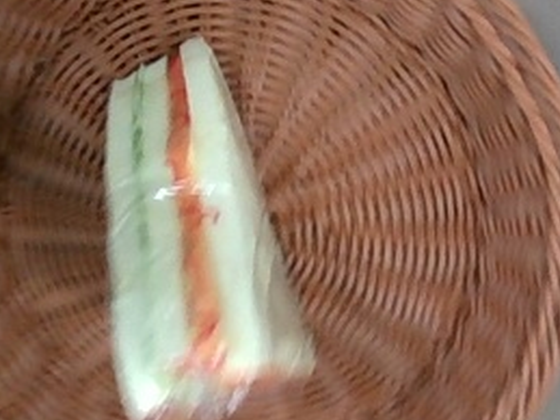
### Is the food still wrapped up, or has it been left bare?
It is still wrapped in clear plastic.

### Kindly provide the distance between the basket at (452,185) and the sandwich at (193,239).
The basket at (452,185) and the sandwich at (193,239) sit about 13.3 centimetres from each other.

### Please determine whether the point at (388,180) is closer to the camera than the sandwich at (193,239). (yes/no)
no

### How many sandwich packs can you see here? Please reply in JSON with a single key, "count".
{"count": 1}

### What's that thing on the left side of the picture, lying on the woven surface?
A wrapped sandwich

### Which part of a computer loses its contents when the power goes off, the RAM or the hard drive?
The RAM

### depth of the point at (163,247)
The camera sees the point at (163,247) at a depth of 29.0 centimetres.

